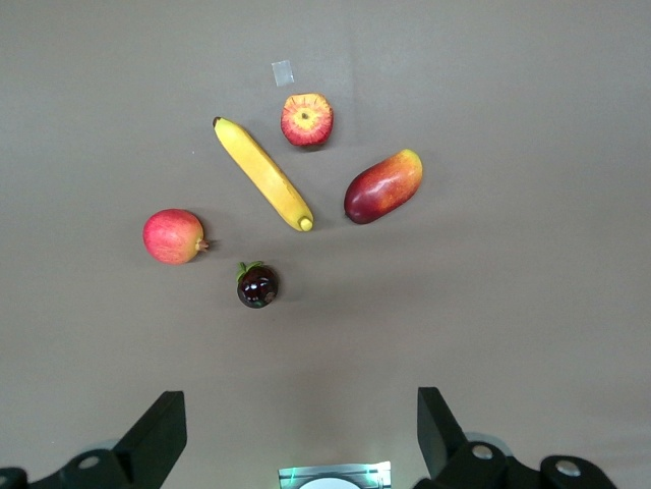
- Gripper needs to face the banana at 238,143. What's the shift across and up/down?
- Jog 10.8 centimeters to the left and 16.9 centimeters up.
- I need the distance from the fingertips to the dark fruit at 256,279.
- 39.6 centimeters away.
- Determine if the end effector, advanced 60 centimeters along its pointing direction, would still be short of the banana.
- Nope.
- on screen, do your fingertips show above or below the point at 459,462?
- In the 2D image, the fingertips are above the point at 459,462.
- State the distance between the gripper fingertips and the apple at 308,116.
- I estimate 39.0 centimeters.
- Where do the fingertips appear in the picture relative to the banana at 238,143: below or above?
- The fingertips appear below the banana at 238,143 in the picture.
